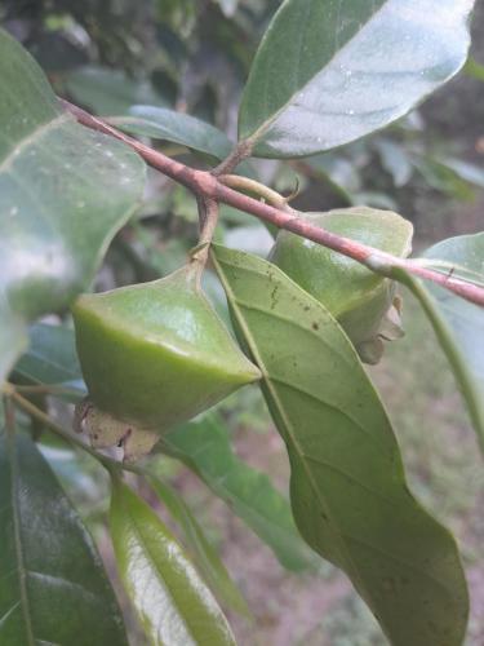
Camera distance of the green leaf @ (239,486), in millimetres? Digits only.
355
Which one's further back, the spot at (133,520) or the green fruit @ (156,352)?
spot at (133,520)
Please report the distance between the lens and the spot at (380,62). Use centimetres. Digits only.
26.6
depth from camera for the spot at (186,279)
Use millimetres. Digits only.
231
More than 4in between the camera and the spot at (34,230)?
yes
